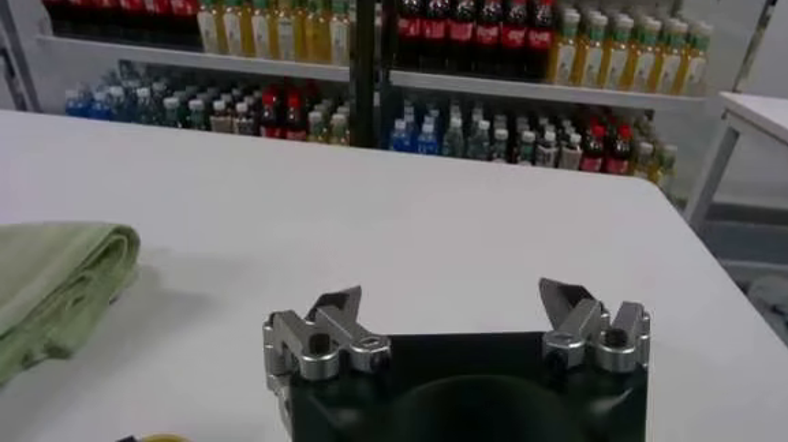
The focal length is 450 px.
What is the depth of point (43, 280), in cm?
28.6
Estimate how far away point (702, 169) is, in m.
1.18
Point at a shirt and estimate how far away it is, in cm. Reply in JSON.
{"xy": [55, 274], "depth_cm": 29.1}
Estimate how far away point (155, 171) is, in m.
0.51
